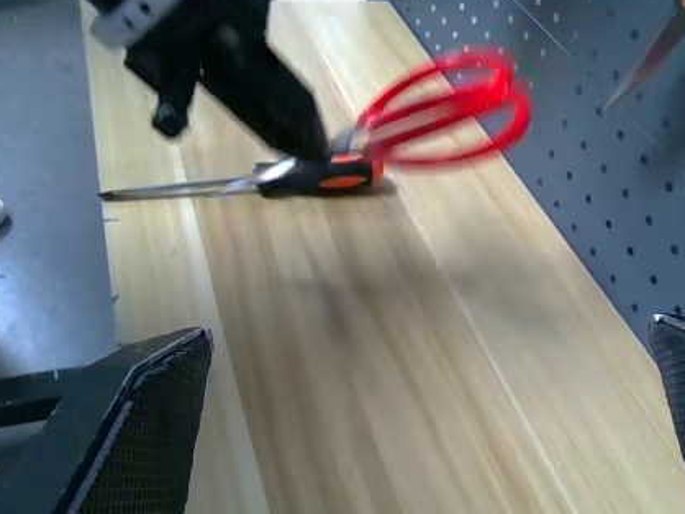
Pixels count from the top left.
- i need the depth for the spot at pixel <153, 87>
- Its depth is about 10.6 in.
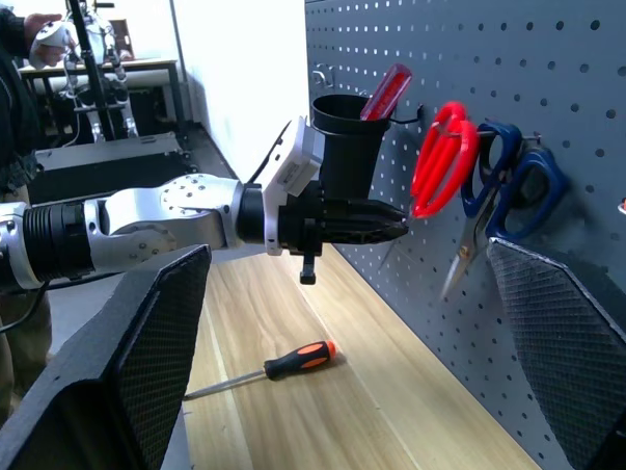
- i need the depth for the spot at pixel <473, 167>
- Its depth is about 12.3 in.
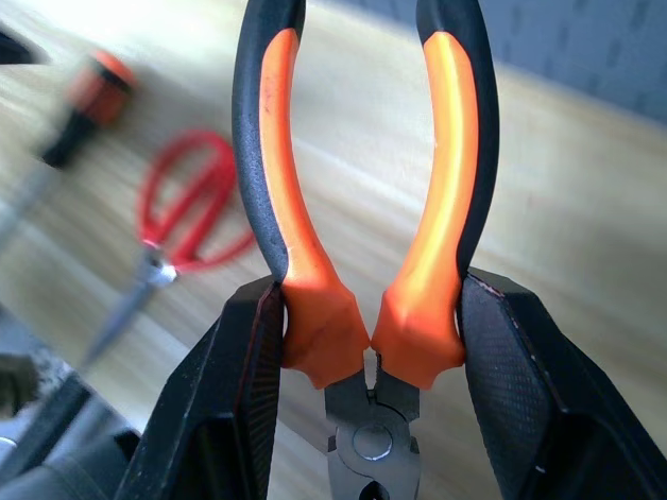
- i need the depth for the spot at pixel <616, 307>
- Its depth is about 8.1 in.
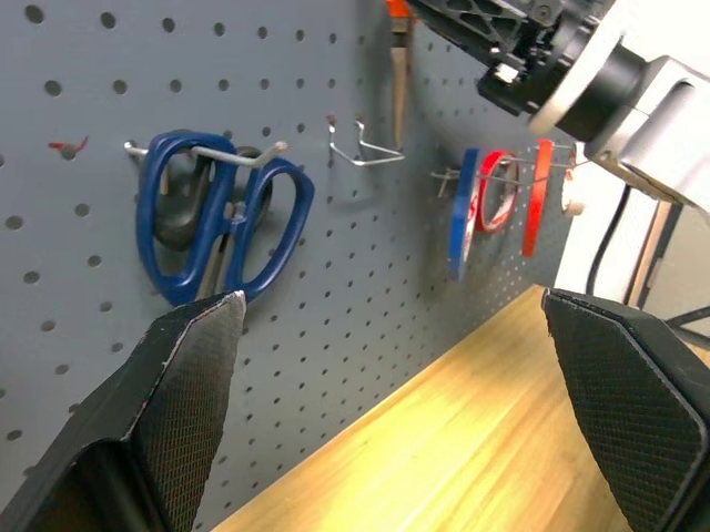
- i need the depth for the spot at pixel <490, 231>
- Its depth is about 18.3 in.
